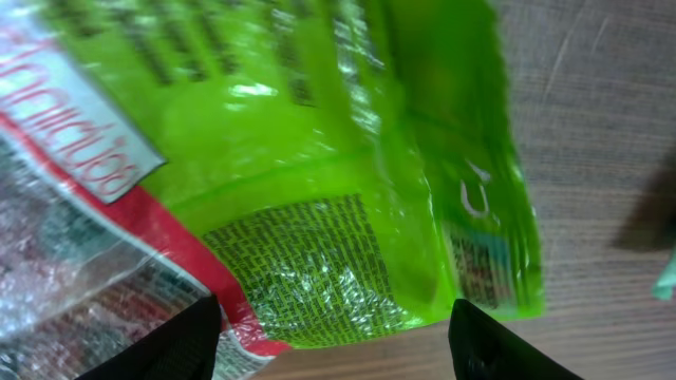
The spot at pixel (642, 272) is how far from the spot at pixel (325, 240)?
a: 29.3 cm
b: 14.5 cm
b
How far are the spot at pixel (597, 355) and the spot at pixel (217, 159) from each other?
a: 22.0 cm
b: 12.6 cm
a
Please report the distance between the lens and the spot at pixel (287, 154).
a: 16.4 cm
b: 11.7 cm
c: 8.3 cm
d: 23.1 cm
c
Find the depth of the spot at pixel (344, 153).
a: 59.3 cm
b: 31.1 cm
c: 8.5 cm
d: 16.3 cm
c
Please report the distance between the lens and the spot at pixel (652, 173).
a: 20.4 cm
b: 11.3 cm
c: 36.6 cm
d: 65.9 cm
b
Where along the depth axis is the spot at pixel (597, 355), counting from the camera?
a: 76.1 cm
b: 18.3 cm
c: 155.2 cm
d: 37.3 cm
b
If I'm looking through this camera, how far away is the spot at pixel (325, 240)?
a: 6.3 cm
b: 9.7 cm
b
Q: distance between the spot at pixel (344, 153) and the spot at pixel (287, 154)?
1.4 cm
